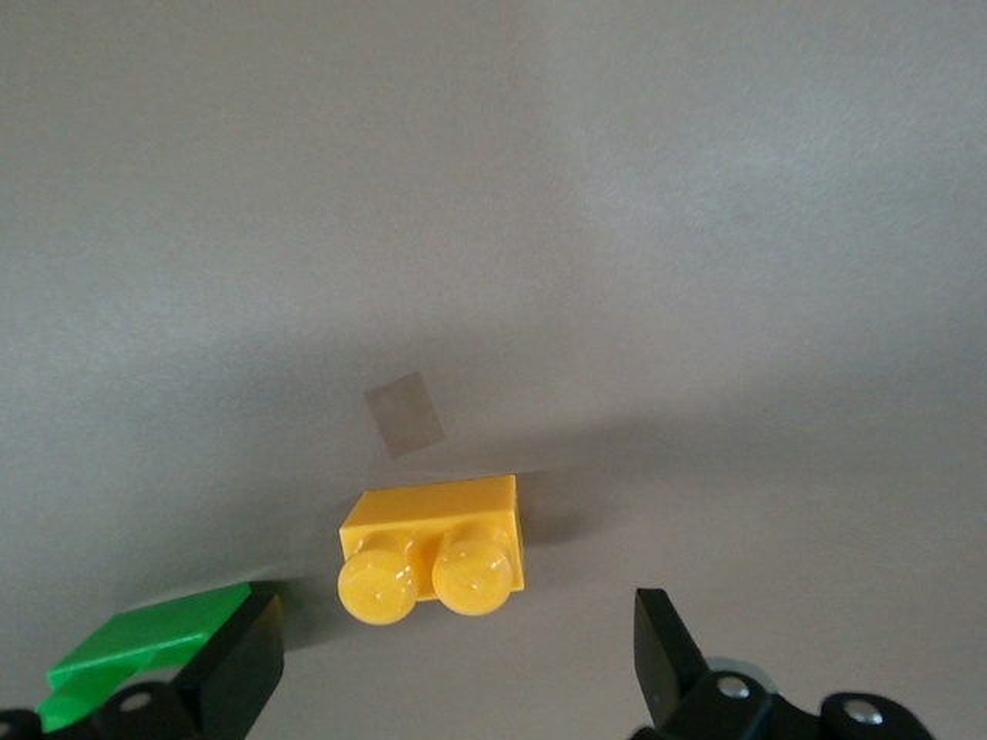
Would the yellow block at (432, 552) have to move rightward in the image to sit directly above or below the green brick at (148, 655)? Answer: no
If the green brick at (148, 655) were slid straight toward the yellow block at (432, 552), would it move right or left across the image? Answer: right
